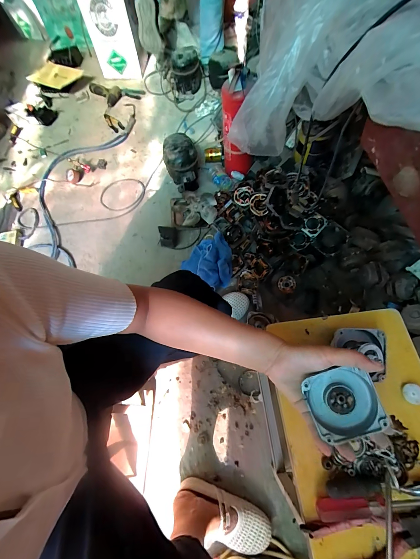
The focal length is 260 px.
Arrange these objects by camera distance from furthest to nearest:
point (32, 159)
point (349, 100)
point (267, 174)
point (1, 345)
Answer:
1. point (32, 159)
2. point (267, 174)
3. point (349, 100)
4. point (1, 345)

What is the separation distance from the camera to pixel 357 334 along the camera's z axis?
16.14 inches

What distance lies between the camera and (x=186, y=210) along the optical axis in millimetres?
1046

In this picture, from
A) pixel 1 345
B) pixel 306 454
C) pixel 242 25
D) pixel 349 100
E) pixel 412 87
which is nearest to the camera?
pixel 1 345

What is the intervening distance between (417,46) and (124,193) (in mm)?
1086

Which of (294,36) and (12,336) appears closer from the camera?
(12,336)

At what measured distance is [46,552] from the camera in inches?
13.85

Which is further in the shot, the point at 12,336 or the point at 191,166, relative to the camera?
the point at 191,166

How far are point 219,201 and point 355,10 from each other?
0.758 meters

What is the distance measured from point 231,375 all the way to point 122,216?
31.56 inches

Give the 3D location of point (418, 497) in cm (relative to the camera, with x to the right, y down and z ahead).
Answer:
(26.9, 28.1, 32.9)

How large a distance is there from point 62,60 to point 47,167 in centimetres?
69.1

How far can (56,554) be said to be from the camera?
0.351 metres

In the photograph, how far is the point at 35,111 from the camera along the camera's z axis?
1.388 metres

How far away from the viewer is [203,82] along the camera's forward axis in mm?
1386

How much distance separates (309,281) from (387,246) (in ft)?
0.901

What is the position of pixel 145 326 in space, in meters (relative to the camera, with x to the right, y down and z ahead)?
(-0.096, 0.070, 0.377)

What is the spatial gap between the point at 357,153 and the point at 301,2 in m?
0.708

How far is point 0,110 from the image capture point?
140.7 cm

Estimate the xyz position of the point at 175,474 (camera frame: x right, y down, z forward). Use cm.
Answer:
(-9.9, 55.4, 72.5)

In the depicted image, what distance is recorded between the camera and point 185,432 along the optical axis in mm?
775

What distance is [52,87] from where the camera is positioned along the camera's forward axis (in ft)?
4.659

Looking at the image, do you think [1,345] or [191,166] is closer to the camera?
[1,345]
